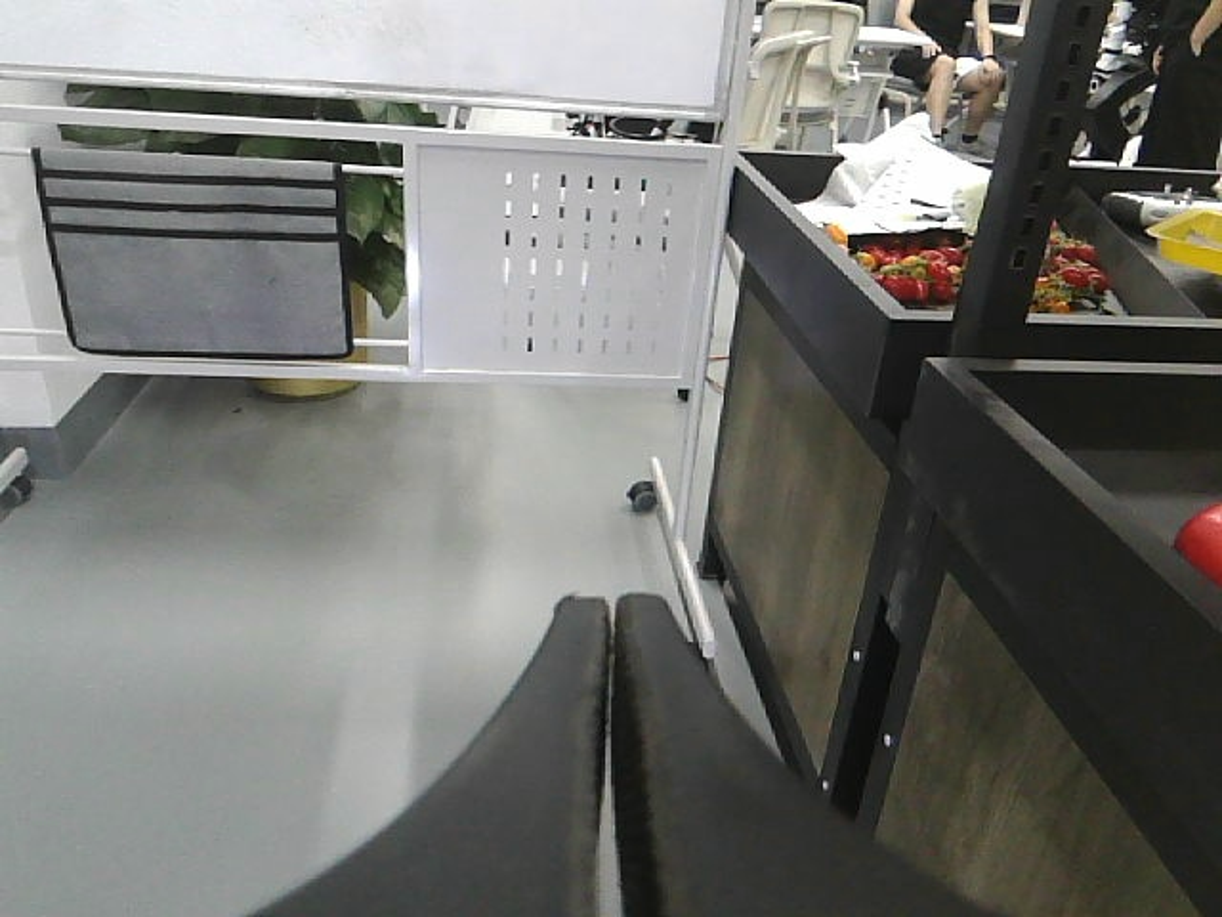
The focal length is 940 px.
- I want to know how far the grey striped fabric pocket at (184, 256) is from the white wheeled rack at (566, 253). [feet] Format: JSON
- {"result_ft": 1.8}
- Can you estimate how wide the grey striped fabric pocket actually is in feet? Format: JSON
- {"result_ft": 1.3}
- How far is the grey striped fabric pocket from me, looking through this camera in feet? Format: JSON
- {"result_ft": 4.5}
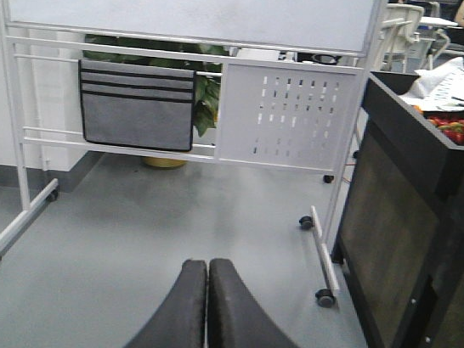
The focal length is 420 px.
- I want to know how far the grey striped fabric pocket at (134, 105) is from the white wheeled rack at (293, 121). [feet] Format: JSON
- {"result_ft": 1.8}
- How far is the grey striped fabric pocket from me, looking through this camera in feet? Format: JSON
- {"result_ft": 4.8}
